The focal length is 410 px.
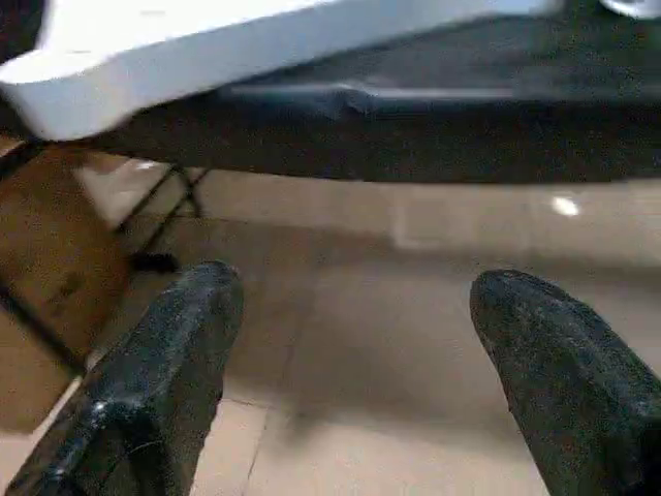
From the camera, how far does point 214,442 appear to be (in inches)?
27.67

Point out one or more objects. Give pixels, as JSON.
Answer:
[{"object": "black-covered workbench", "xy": [434, 133]}]
